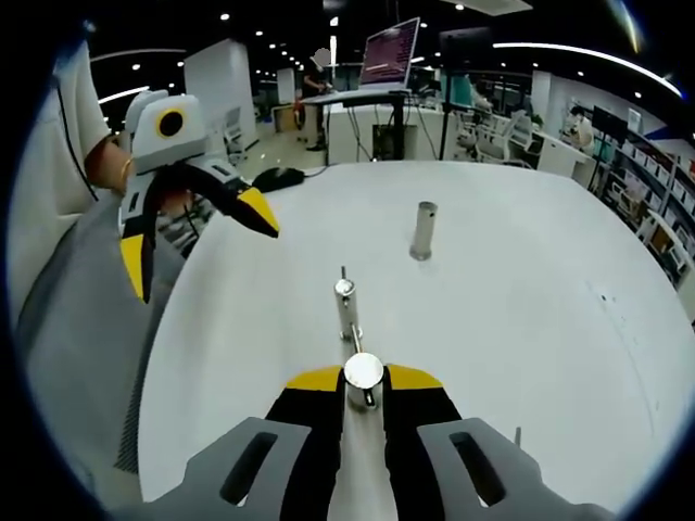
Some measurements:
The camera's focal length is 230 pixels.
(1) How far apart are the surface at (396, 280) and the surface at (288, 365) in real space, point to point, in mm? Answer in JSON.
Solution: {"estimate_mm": 133}
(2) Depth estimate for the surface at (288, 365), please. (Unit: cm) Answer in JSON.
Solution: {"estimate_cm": 16.9}
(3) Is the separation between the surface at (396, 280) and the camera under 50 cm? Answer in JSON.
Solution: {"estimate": true}
